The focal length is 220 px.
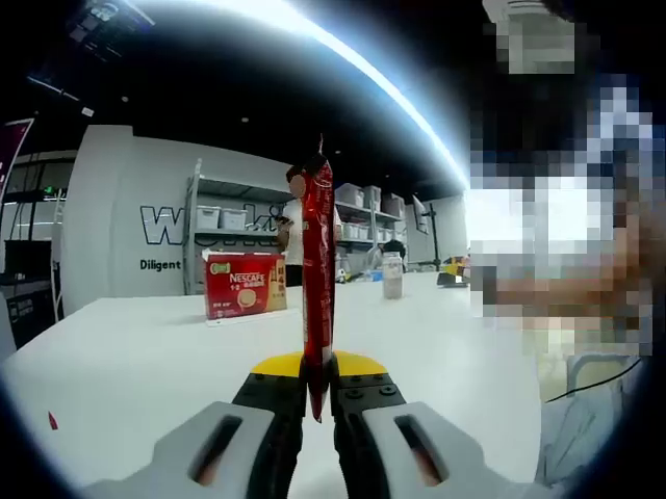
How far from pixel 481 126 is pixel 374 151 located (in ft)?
6.367

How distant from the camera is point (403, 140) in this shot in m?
3.061

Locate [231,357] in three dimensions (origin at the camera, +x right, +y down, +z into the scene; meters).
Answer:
(-0.143, 0.162, 0.287)

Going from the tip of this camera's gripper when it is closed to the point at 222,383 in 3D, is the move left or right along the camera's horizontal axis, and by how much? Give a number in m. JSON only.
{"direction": "left", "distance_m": 0.119}

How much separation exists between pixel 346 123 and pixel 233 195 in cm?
181.1

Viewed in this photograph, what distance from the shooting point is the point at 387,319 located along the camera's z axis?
486 millimetres

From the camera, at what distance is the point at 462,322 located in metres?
0.372

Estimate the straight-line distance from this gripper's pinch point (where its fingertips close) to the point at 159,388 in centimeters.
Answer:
21.8

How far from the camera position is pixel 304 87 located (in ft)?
6.254

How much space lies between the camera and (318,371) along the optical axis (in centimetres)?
9.2

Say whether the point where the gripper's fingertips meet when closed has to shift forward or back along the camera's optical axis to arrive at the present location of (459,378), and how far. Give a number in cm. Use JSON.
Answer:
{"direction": "forward", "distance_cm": 5.7}

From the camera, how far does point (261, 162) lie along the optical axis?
3101mm

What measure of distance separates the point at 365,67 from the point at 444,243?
14.933ft

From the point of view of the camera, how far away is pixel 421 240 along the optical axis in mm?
4954

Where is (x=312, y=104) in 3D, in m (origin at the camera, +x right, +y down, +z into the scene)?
(-0.140, -1.771, 2.201)

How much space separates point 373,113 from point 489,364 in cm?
301.8

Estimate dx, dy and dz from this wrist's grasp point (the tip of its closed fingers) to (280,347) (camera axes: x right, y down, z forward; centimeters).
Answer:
(-7.2, 11.2, 21.7)

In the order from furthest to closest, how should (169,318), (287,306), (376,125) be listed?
(376,125) → (287,306) → (169,318)

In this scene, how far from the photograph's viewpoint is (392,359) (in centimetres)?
27.2

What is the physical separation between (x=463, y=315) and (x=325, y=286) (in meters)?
0.480

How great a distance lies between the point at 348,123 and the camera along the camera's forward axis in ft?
8.589

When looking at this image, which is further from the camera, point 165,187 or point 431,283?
point 165,187

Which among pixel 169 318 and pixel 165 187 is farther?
pixel 165 187

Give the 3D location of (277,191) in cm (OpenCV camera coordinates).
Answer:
(-59.4, -75.7, 265.4)

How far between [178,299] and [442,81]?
3110mm

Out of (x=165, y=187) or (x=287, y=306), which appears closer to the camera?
(x=287, y=306)

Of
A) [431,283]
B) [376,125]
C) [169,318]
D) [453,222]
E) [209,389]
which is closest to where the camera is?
[209,389]
